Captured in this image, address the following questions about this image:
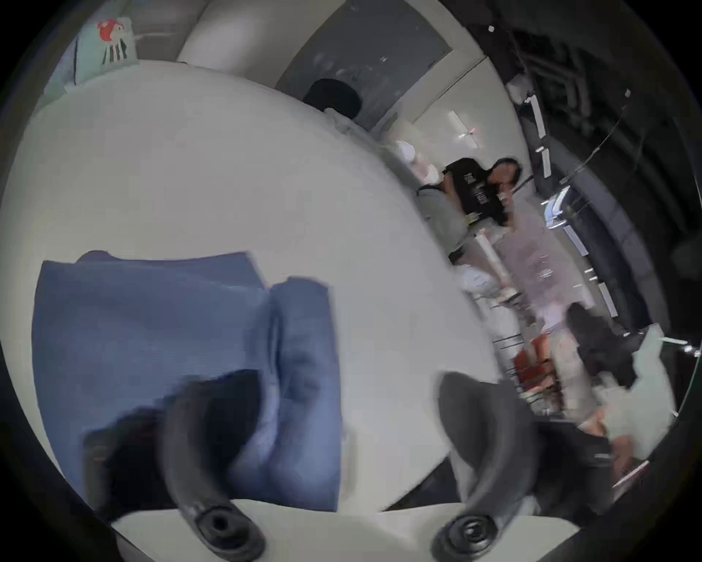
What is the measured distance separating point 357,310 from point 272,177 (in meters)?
0.221

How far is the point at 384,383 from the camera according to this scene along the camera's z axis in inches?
7.73

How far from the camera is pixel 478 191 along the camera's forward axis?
46.00 inches

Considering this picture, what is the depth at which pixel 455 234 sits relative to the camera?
902 mm

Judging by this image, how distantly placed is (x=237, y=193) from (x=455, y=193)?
1.380 m

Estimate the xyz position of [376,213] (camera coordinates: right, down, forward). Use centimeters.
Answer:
(5.4, -14.6, 43.5)

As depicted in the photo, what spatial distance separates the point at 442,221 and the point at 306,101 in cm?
150.8

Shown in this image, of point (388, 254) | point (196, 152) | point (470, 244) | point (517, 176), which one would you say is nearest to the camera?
point (196, 152)

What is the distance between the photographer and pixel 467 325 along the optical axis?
474mm

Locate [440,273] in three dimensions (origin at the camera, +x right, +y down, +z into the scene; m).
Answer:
(0.235, -0.020, 0.522)

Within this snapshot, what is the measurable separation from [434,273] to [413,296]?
0.607 ft

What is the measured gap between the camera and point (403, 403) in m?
0.197

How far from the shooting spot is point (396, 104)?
216.8 centimetres

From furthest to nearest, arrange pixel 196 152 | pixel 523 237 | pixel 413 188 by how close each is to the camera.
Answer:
pixel 523 237 → pixel 413 188 → pixel 196 152

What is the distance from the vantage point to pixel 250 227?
190 millimetres

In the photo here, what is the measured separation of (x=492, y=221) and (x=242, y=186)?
1.470 metres

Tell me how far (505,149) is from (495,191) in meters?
3.454

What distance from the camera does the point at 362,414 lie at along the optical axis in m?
0.158

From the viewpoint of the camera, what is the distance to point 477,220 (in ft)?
3.918

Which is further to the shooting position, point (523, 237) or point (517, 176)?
point (523, 237)

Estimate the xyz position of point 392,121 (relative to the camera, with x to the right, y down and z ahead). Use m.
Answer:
(0.554, -2.175, 2.268)

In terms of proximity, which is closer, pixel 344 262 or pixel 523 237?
pixel 344 262

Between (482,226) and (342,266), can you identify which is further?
(482,226)
